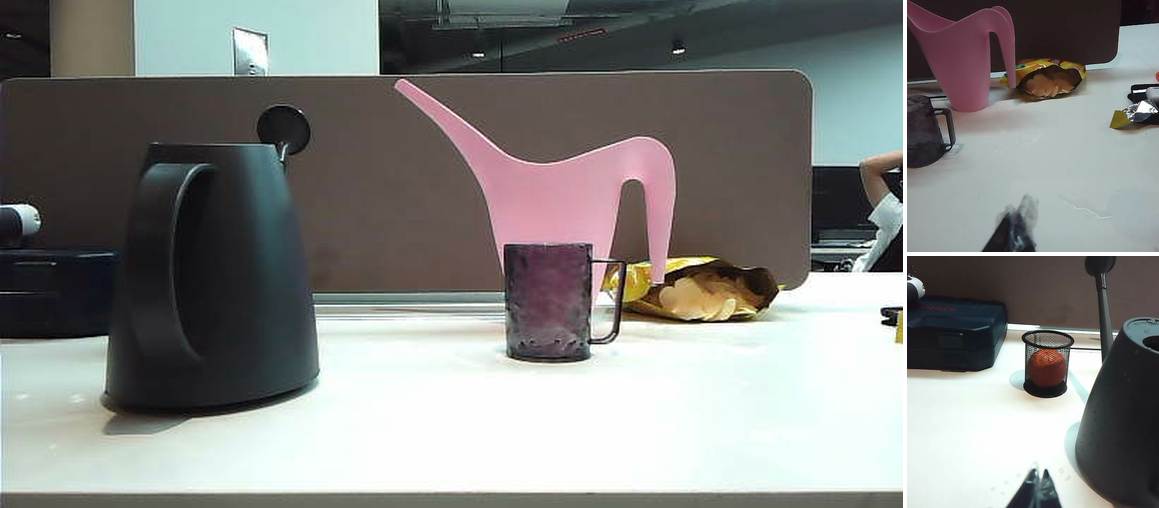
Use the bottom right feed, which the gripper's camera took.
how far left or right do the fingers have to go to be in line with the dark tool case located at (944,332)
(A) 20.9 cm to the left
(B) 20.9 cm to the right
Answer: A
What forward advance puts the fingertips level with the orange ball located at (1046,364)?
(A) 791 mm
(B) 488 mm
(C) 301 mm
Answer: C
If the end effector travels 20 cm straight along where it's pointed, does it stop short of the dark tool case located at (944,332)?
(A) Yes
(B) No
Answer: A
